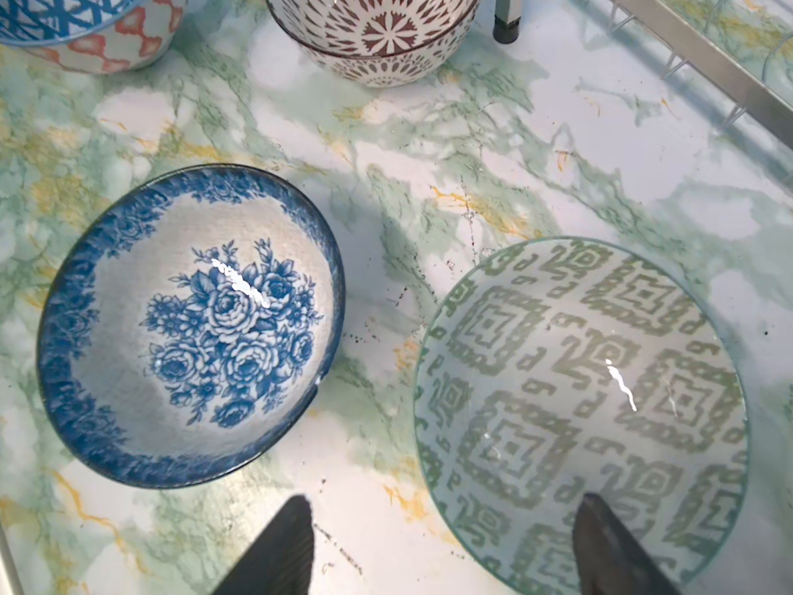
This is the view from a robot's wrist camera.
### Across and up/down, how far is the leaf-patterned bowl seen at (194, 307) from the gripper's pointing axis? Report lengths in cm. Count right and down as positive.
[-11.7, 2.7]

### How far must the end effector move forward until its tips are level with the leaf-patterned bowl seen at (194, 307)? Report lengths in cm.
12.3

